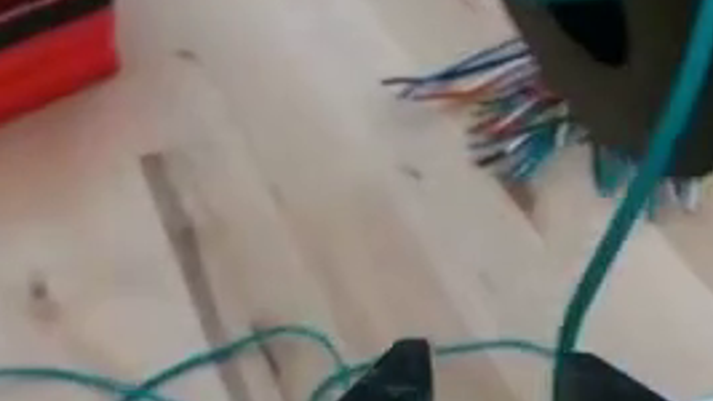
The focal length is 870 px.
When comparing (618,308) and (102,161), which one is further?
(102,161)

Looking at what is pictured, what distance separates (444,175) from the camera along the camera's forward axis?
1.177ft

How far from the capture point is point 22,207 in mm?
359

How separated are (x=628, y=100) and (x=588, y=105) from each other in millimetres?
14

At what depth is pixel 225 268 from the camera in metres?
0.33

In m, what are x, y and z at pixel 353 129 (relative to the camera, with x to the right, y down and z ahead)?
(0.000, -0.030, 0.379)

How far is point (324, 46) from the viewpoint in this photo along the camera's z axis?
0.42m

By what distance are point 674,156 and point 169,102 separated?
0.30 meters

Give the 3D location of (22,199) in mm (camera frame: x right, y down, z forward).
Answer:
(-135, 0, 363)

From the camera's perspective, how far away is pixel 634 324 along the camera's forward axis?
0.997ft

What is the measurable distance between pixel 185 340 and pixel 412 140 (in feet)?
0.42

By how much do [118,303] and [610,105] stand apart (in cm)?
22.8

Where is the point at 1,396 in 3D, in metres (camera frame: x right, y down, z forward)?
(-0.120, 0.067, 0.300)

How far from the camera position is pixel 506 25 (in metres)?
0.42

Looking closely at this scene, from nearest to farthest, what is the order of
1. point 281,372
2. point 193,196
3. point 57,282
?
point 281,372 → point 57,282 → point 193,196

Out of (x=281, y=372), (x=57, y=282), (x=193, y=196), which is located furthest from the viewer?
(x=193, y=196)

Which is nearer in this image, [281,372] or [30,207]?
[281,372]

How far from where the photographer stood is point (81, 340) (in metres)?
0.31

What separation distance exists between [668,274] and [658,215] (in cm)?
3.0

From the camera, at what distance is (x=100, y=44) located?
1.294 ft

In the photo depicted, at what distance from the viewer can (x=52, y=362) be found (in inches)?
12.16

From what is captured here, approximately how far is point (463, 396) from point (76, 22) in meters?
0.23

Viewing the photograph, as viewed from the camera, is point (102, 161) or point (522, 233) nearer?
point (522, 233)
